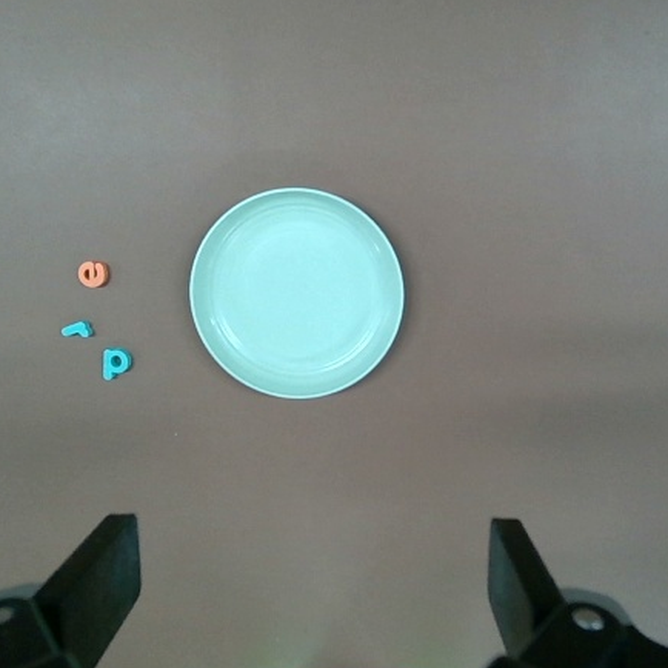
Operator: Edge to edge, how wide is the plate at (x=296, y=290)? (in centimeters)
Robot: Measured across, the plate at (x=296, y=290) comes to 19.9cm.
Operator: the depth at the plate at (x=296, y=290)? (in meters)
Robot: Measured from the camera, the plate at (x=296, y=290) is 0.575m away.
